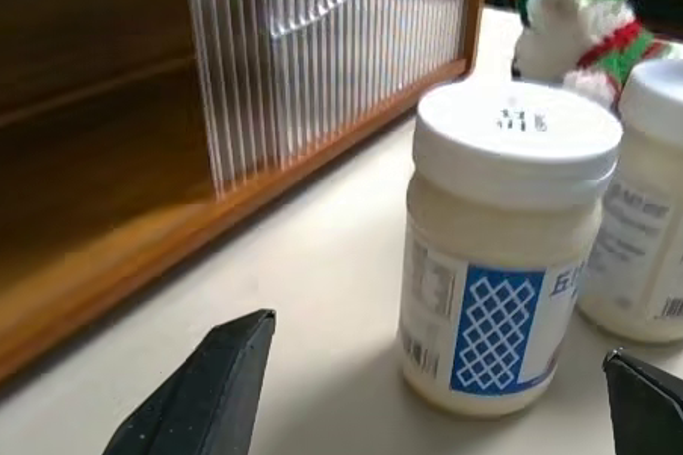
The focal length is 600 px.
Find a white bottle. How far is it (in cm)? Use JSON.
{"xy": [513, 156], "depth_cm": 15.6}
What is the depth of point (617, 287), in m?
0.23
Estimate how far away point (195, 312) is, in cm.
25.2
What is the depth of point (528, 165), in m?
0.16
